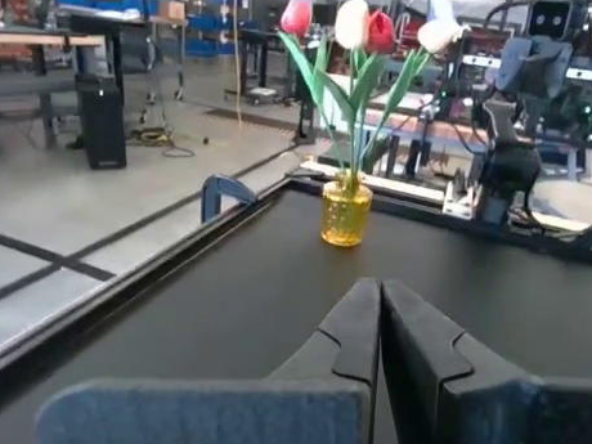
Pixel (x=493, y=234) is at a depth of 25.5 in.
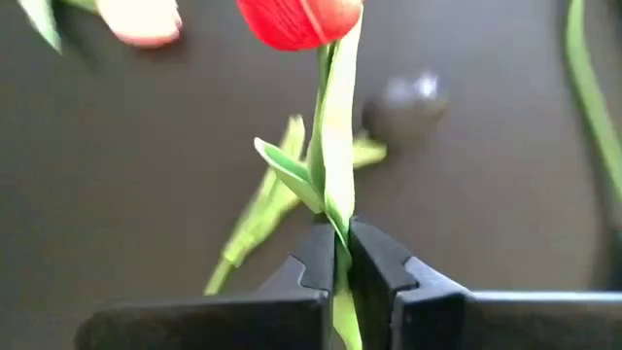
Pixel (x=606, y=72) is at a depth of 7.7 in.
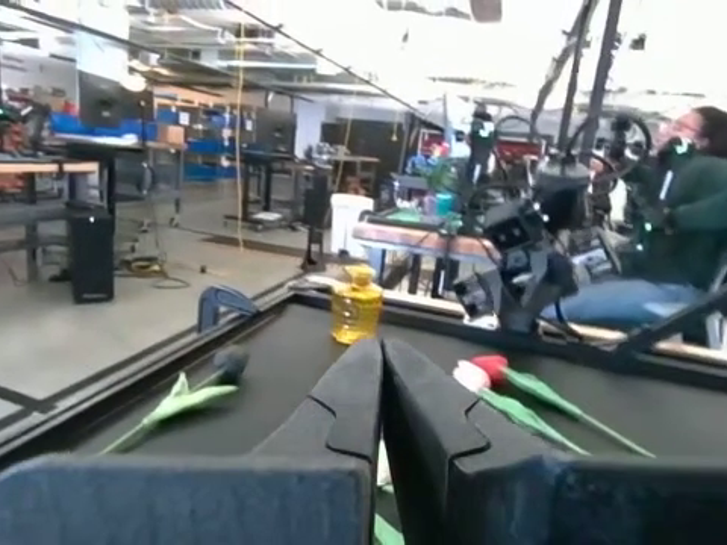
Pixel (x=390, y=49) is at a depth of 198.5 in.
